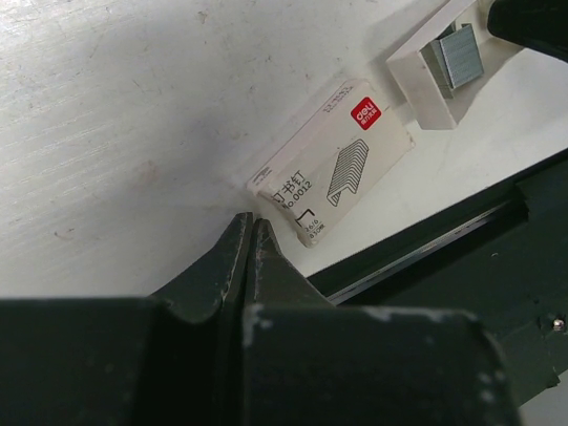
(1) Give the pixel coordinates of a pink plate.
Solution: Not in view.
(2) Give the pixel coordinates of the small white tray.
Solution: column 417, row 90
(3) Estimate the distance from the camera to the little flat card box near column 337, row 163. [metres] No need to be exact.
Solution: 0.14 m.
